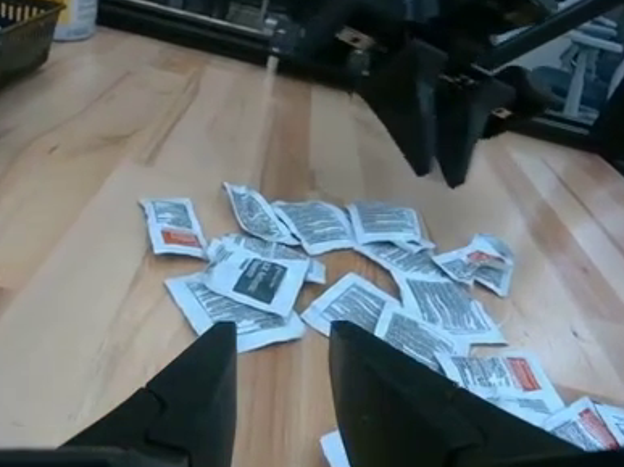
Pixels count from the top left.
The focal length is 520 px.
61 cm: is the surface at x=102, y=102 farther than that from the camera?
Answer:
No
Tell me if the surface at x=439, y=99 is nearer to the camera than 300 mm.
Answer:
No
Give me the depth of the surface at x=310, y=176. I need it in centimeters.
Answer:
I'd say 41.1 cm.
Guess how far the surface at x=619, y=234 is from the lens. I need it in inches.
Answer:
It's about 19.1 in away.
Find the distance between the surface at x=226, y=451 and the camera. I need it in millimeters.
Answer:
Somewhere near 83 mm.
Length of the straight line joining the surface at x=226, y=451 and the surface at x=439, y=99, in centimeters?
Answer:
Looks like 35.6 cm.
